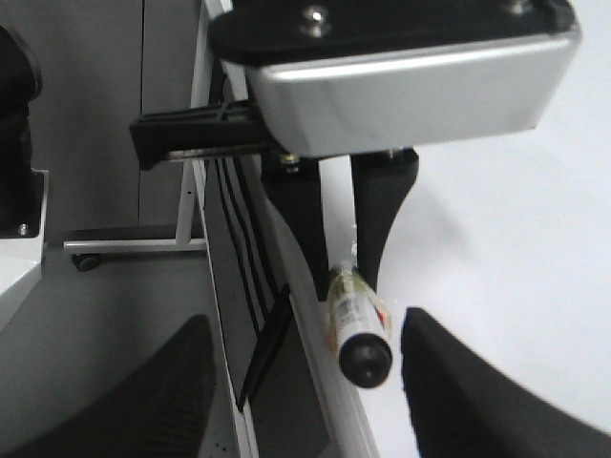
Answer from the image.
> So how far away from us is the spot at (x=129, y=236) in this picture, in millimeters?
1232 mm
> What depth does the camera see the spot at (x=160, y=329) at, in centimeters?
116.7 cm
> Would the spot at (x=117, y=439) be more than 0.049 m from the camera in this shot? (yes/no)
Yes
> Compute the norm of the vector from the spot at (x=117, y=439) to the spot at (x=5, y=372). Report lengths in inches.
46.0 in
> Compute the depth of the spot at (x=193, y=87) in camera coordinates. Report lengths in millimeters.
910 mm
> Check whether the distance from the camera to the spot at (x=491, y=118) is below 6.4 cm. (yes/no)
No
